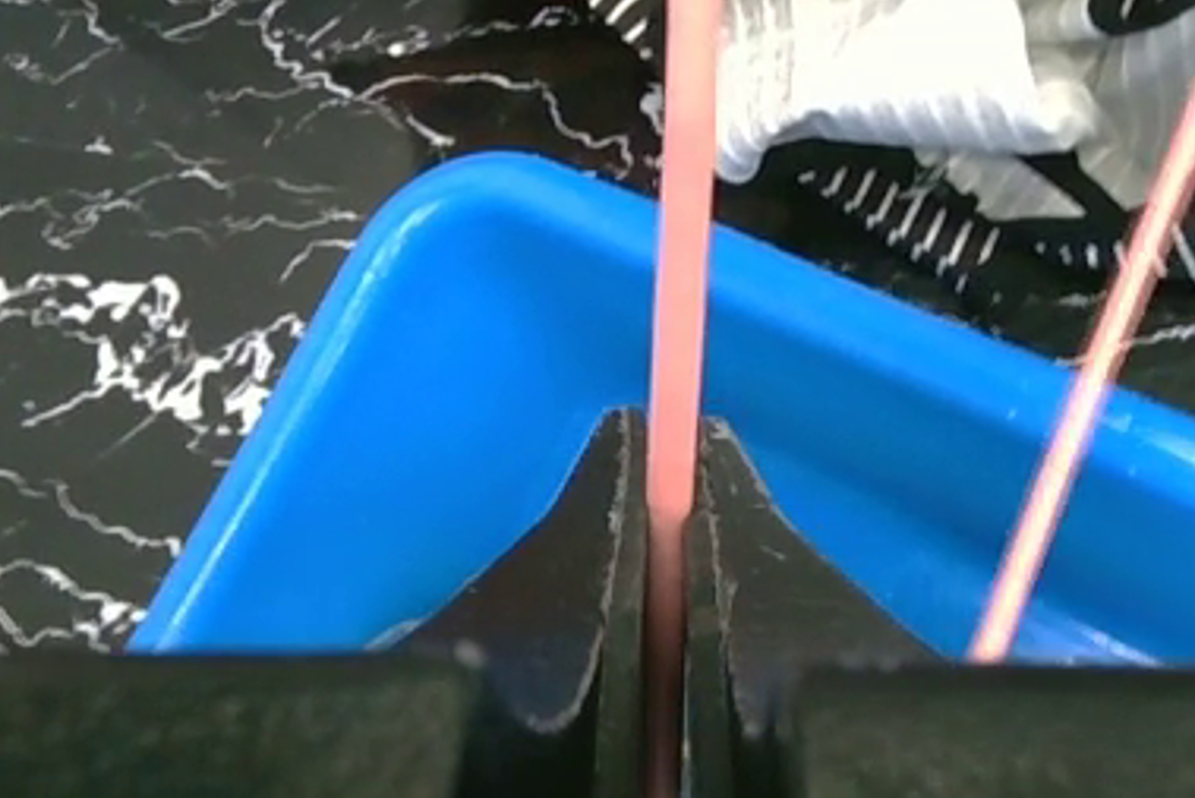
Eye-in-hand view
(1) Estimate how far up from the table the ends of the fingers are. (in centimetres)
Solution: 26.1
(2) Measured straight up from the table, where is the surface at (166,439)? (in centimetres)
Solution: 0.0
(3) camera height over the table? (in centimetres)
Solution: 39.8
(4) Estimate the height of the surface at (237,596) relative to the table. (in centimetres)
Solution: 11.4
